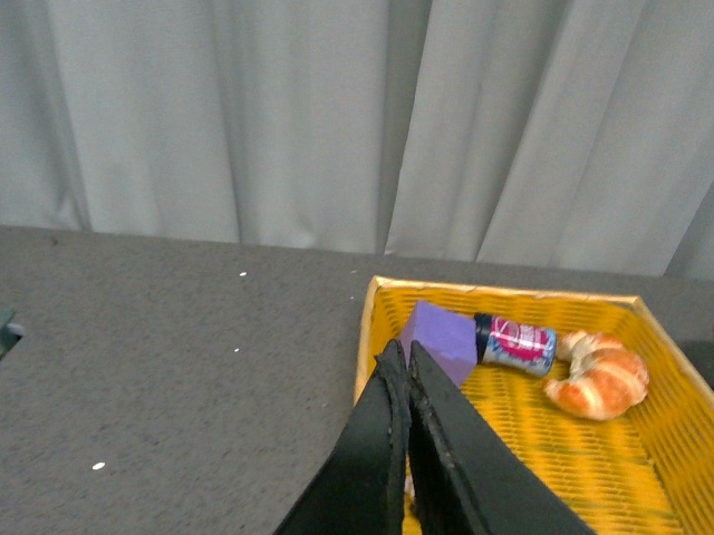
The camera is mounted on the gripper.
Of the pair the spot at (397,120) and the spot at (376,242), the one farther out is the spot at (376,242).
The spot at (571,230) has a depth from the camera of twenty-three inches.
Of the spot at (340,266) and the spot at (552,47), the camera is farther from the spot at (340,266).
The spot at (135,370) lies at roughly seventeen inches from the camera.
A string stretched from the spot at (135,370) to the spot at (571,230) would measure twenty-one inches.
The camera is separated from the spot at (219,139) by twenty-one inches.
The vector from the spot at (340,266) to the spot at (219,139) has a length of eight inches.
